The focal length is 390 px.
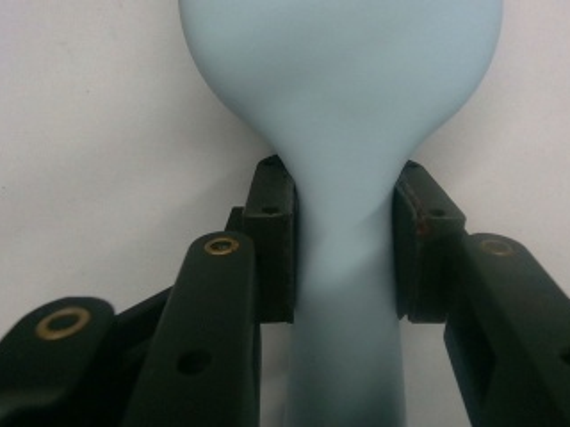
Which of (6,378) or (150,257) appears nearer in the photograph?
(6,378)

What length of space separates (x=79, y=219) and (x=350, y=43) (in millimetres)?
86

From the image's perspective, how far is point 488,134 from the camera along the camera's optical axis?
0.10m

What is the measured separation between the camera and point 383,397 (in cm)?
7.8

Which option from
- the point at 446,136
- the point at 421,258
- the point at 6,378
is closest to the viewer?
the point at 6,378

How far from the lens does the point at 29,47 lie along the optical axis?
0.12 meters

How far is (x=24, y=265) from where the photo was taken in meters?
0.11

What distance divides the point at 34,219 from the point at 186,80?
0.06 m

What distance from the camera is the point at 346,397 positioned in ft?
0.25

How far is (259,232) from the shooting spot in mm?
74

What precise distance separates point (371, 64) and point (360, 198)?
0.03 m

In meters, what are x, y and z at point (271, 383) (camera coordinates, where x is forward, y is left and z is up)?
(0.100, 0.003, -0.044)

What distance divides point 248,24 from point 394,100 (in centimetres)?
3.1

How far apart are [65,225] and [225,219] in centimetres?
4.4

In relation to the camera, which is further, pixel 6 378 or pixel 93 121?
pixel 93 121

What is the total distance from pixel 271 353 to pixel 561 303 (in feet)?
0.22

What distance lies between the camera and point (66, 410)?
0.155ft

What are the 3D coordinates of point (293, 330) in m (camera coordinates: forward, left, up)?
(0.088, -0.002, -0.026)

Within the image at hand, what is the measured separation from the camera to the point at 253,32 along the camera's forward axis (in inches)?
2.82

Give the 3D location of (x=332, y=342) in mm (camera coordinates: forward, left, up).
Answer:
(78, -10, -26)

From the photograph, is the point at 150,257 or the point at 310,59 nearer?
the point at 310,59

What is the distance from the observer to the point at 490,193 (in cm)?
10.3

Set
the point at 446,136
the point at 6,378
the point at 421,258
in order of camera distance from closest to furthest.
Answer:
the point at 6,378, the point at 421,258, the point at 446,136
